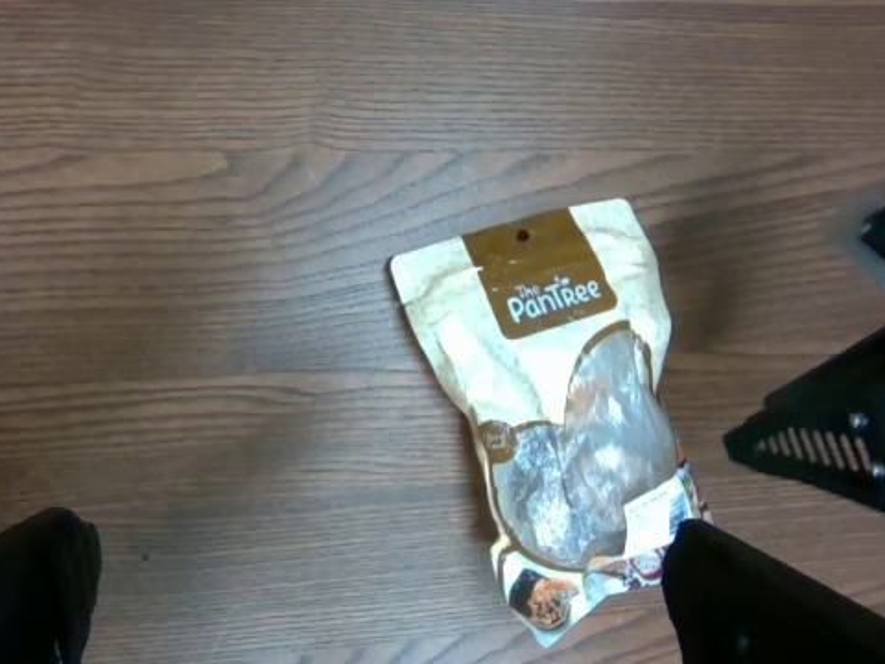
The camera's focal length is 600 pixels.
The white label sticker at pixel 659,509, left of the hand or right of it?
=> right
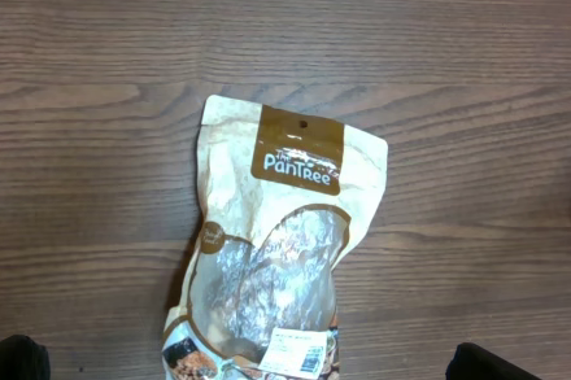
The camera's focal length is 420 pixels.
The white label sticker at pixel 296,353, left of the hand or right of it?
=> right
